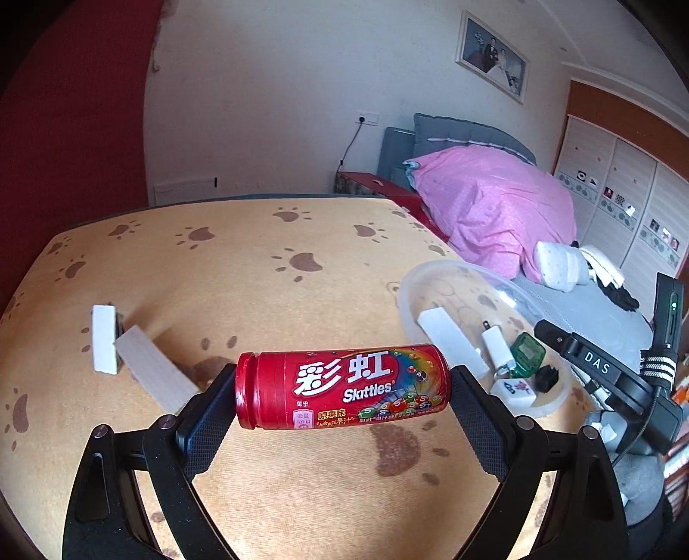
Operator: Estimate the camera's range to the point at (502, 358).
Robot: About 21.5cm.
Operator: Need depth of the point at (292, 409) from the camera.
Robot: About 9.2cm.
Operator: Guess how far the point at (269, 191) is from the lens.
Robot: About 153.4cm.
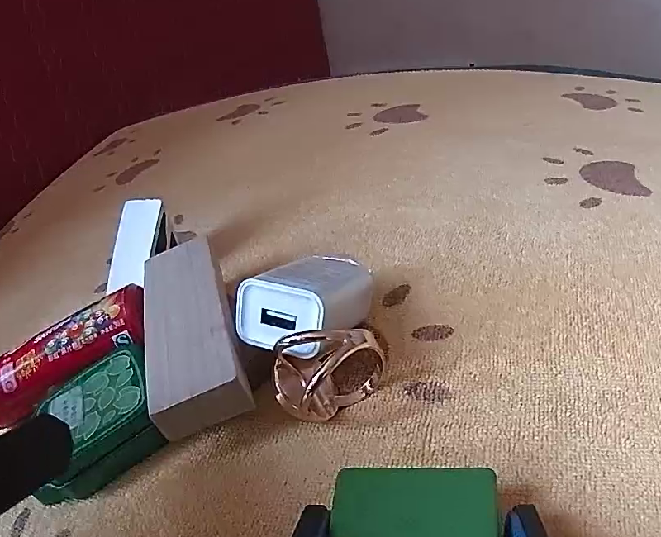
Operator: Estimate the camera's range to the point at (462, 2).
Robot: About 137.3cm.
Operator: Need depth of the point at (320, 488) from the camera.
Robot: About 13.3cm.
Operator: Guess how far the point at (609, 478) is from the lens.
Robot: About 11.3cm.
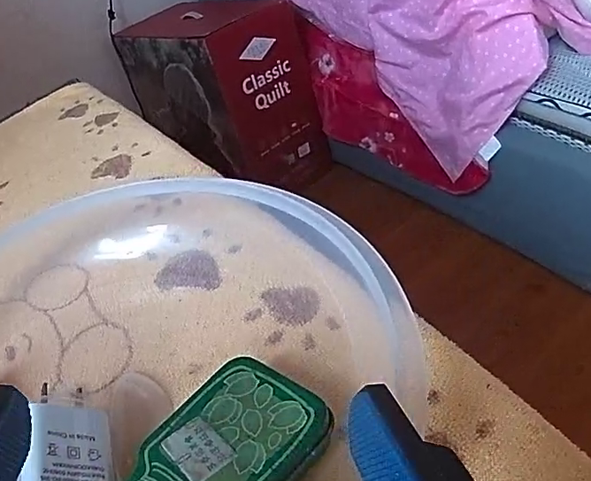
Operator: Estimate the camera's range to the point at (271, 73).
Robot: About 133.1cm.
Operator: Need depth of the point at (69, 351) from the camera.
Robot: About 21.6cm.
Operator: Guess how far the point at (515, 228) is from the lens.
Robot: About 110.4cm.
